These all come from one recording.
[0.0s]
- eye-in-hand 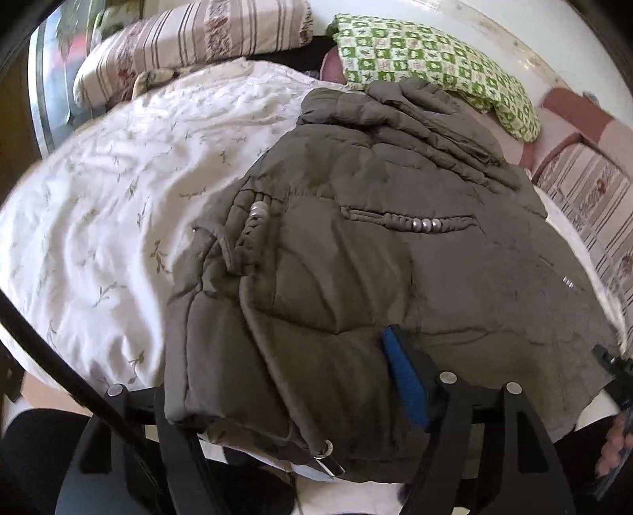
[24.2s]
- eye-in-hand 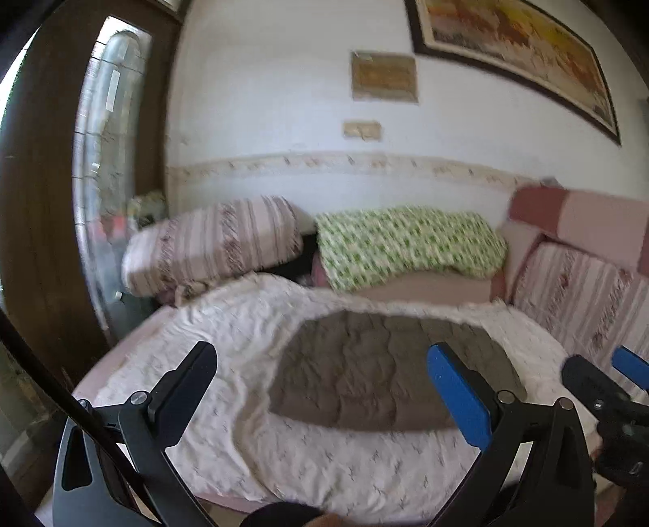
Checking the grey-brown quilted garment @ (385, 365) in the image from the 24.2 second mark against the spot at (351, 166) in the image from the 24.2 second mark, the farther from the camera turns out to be the spot at (351, 166) in the image from the 24.2 second mark.
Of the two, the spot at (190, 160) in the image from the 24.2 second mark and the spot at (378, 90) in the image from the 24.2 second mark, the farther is the spot at (190, 160) in the image from the 24.2 second mark.
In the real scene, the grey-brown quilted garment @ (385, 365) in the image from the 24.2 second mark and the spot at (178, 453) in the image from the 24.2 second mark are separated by 42 cm, point to point.
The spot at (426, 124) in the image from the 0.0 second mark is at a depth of 28 cm.
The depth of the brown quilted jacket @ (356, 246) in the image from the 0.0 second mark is 14 cm.
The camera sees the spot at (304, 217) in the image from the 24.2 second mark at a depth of 118 cm.
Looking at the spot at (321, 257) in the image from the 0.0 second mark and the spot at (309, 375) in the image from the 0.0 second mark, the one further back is the spot at (321, 257) in the image from the 0.0 second mark.
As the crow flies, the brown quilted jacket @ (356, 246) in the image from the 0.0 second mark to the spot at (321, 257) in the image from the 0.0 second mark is 3 cm.
